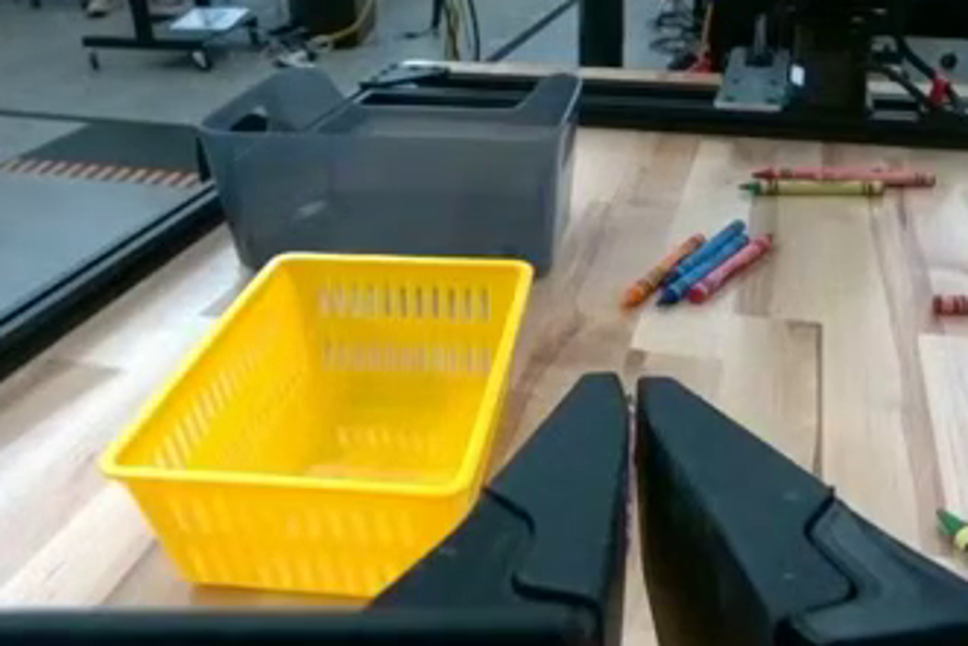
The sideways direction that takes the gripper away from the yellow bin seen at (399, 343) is right.
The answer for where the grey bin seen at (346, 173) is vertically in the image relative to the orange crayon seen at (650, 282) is up.
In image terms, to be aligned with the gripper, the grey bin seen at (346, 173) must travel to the right.
